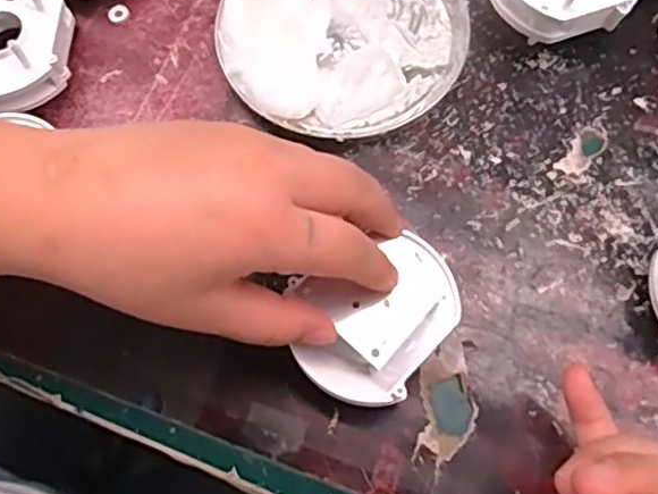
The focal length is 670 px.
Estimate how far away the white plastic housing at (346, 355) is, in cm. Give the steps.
Endpoints: (387, 241), (386, 406)
Actual span: about 6.5 cm
Span in the image = sqrt((387 - 386)^2 + (406 - 241)^2) = 165 px
Distance = focal length * actual span / span in the image = 670 * 6.5 / 165 = 26.4 cm
